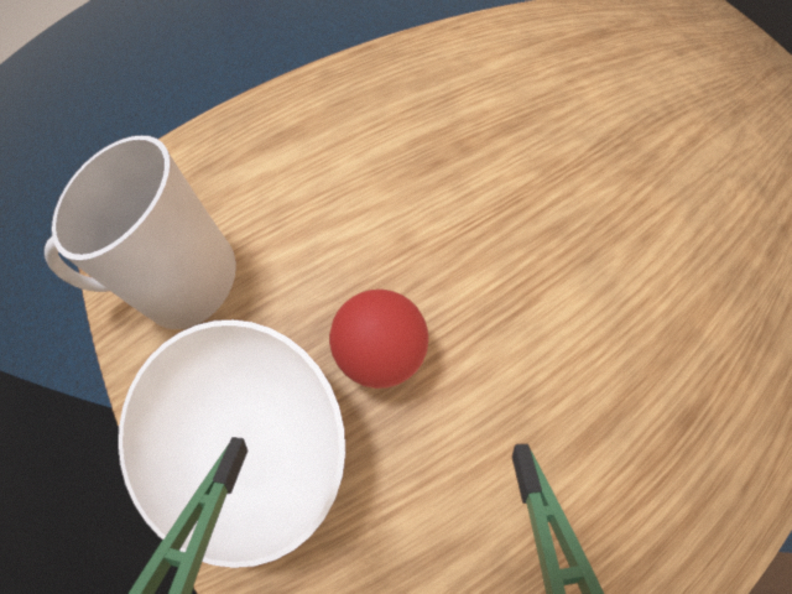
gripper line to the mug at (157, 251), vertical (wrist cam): Up: 4.0 cm
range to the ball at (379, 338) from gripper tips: 8.2 cm
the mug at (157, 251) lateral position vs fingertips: Left: 12.3 cm
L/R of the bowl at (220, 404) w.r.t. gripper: Left
